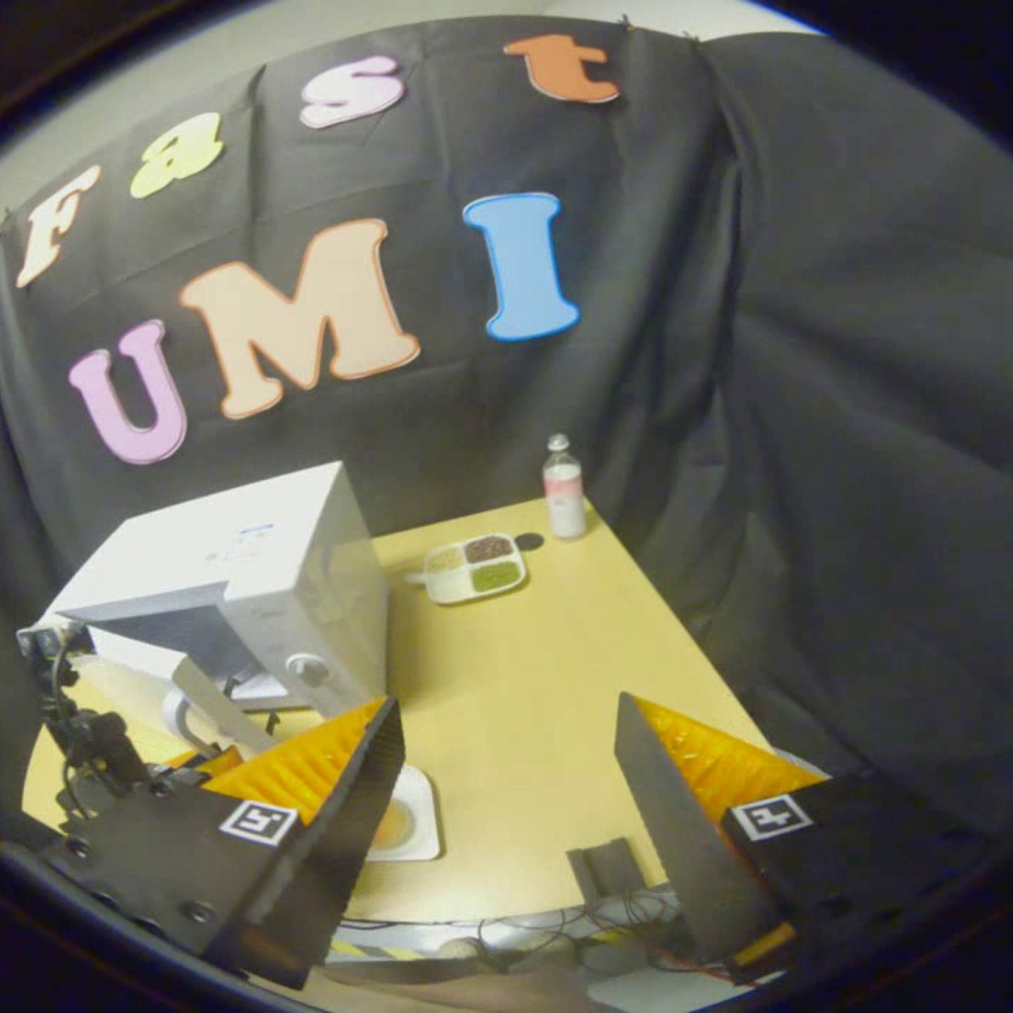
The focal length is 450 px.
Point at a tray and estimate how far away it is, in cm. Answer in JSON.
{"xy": [474, 564], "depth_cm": 72.3}
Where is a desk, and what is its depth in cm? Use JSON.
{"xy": [524, 704], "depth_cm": 48.1}
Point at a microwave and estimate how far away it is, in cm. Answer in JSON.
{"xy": [244, 591], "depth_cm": 35.9}
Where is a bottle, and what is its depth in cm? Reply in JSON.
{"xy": [566, 487], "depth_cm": 69.3}
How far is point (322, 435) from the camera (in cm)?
72.2
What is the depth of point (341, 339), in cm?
64.1
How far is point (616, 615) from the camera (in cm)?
57.8
